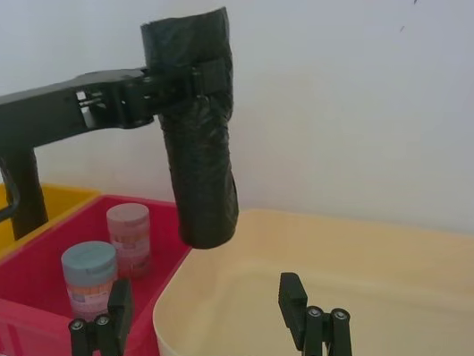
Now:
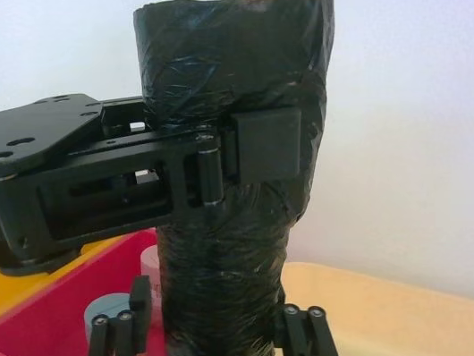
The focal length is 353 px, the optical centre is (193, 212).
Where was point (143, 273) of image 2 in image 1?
[110, 228]
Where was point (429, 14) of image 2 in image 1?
out of view
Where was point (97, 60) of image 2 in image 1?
[50, 37]
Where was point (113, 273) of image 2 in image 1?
[83, 233]
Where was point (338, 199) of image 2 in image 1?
[279, 152]
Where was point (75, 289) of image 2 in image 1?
[49, 246]
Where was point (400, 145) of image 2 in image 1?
[325, 98]
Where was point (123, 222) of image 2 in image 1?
moved
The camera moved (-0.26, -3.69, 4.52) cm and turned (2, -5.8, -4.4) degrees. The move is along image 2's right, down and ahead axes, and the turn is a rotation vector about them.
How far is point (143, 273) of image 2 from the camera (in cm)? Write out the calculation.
In image 1: (110, 228)
Lens distortion: small
With the camera's turn undone = (110, 228) rotated by (-2, 5.8, 4.4) degrees = (145, 235)
Shift in y = 235 - 273 = -38 px
Pixels from centre = 235 - 212 = 23 px
Depth = (focal length * move down - pixels from centre * move ahead) / shift = (353 * (-3.69) - 23 * 4.52) / (-38) = (-1302.57 - 103.96) / (-38) = -1406.53 / (-38) = 37.0 cm
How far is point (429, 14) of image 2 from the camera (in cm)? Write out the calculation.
In image 1: out of view, so can't triangulate
Depth: about 29.3 cm
